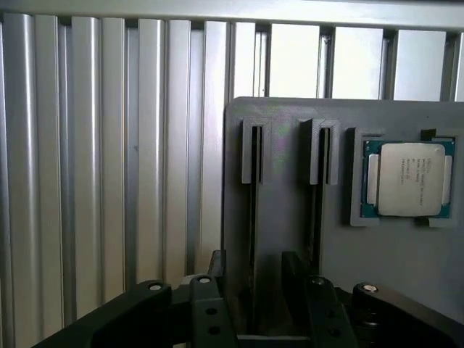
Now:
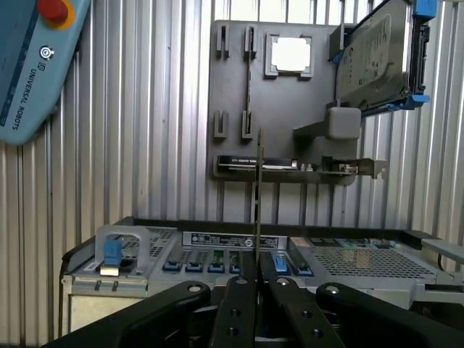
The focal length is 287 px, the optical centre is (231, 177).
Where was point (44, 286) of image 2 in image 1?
out of view
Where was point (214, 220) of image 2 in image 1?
out of view
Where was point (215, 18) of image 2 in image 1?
[235, 91]
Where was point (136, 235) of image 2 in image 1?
out of view
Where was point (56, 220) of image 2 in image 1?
out of view
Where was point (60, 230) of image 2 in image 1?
out of view
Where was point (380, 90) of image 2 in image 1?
out of view
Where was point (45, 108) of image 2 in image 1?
out of view
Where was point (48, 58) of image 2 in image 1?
out of view
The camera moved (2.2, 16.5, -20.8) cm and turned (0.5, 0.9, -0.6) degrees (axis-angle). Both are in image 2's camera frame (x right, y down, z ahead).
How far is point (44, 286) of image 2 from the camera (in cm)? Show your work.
Same point in image 1: out of view, so can't triangulate
Estimated depth ≈ 40.4 cm
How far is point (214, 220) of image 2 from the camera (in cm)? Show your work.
Same point in image 1: out of view, so can't triangulate
Estimated depth ≈ 40.6 cm
